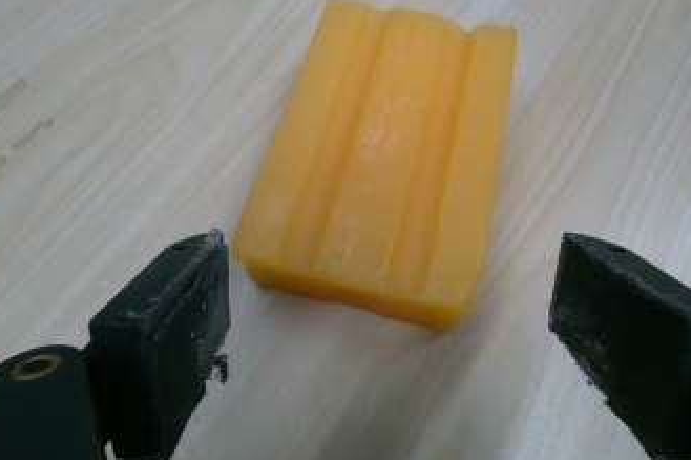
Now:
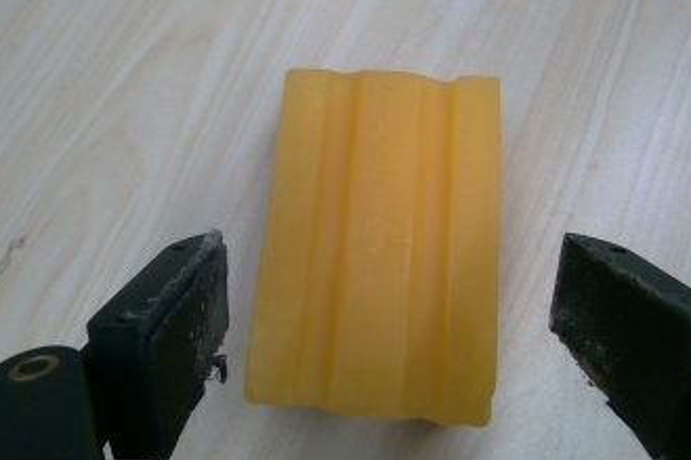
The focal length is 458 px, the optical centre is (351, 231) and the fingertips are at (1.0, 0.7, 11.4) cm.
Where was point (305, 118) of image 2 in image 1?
[334, 44]
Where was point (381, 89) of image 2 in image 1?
[409, 26]
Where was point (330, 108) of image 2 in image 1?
[358, 39]
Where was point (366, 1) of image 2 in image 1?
out of view
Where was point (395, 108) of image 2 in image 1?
[419, 42]
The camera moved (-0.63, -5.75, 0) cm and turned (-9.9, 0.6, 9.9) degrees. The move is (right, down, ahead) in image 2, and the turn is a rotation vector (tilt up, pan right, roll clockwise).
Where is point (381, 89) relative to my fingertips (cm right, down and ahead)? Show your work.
In image 1: (409, 26)
Lens distortion: small
With the camera's turn undone = (409, 26) rotated by (9.9, -0.6, -9.9) degrees = (363, -85)
Parallax in y = -85 - 89 = -174 px
Pixels from centre = -85 - 231 = -316 px
Depth = (focal length × move down - pixels from centre × move ahead) / parallax = (458 × (-5.75) - (-316) × 0) / (-174) = (-2633.5 - 0) / (-174) = -2633.5 / (-174) = 15.1 cm
Right of the camera = (x - centre x) × depth / focal length = (381 - 351) × 15.1 / 458 = 1.0 cm
Down from the camera = (y - centre y) × depth / focal length = (89 - 231) × 15.1 / 458 = -4.7 cm
Offset = (right, down, depth) - fingertips = (1.0, -4.7, 15.1) - (1.0, 0.7, 11.4) = (0.0, -5.4, 3.7) cm
Between the fingers? no
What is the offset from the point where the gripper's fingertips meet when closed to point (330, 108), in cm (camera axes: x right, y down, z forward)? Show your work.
In image 1: (358, 39)
Lens distortion: small
With the camera's turn undone = (358, 39) rotated by (9.9, -0.6, -9.9) degrees = (310, -60)
Parallax in y = -60 - 108 = -168 px
Pixels from centre = -60 - 231 = -291 px
Depth = (focal length × move down - pixels from centre × move ahead) / parallax = (458 × (-5.75) - (-291) × 0) / (-168) = (-2633.5 - 0) / (-168) = -2633.5 / (-168) = 15.7 cm
Right of the camera = (x - centre x) × depth / focal length = (330 - 351) × 15.7 / 458 = -0.7 cm
Down from the camera = (y - centre y) × depth / focal length = (108 - 231) × 15.7 / 458 = -4.2 cm
Offset = (right, down, depth) - fingertips = (-0.7, -4.2, 15.7) - (1.0, 0.7, 11.4) = (-1.7, -4.9, 4.3) cm
Between the fingers? no
